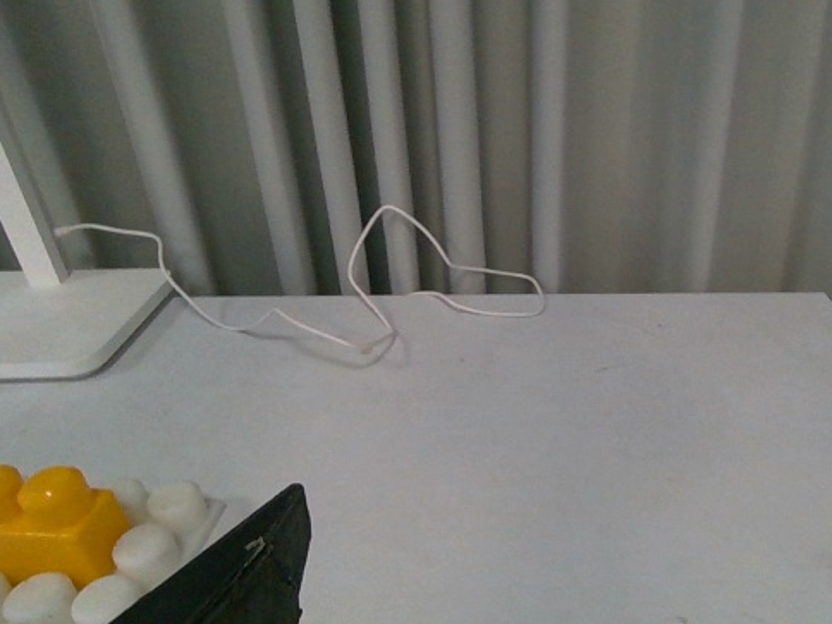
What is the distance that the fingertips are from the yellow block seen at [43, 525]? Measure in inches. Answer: 11.7 in.
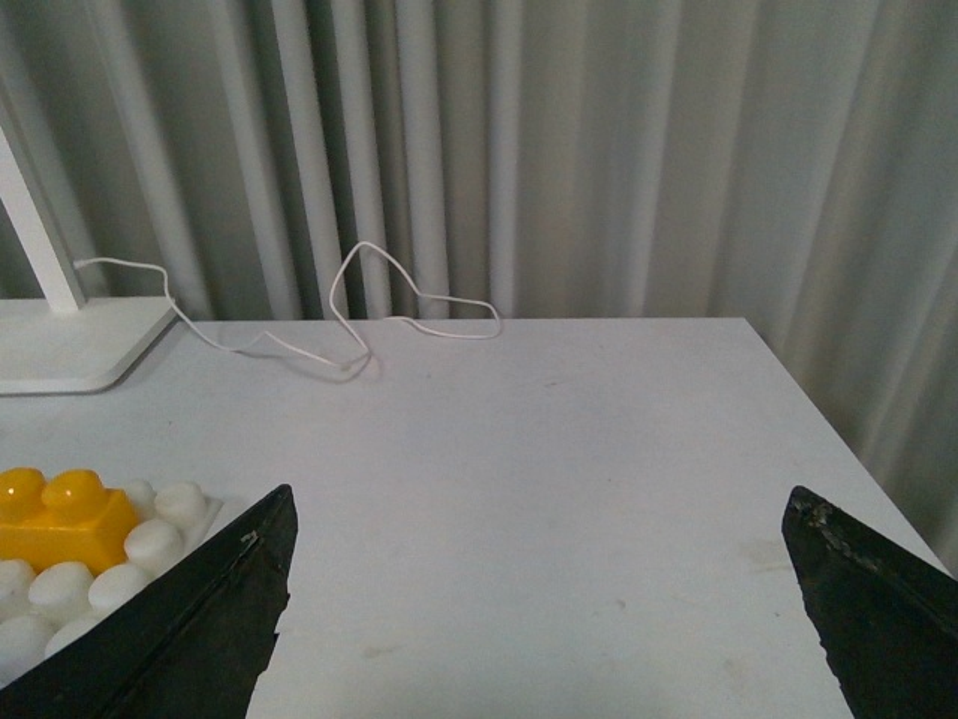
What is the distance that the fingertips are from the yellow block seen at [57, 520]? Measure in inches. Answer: 11.8 in.
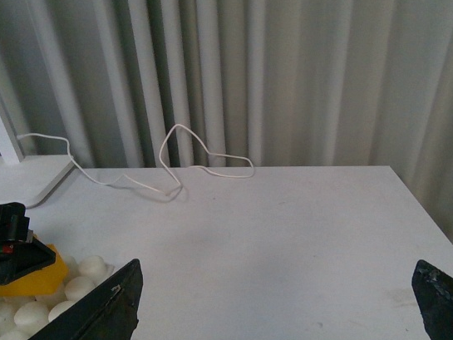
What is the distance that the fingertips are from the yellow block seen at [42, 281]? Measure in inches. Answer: 11.1 in.
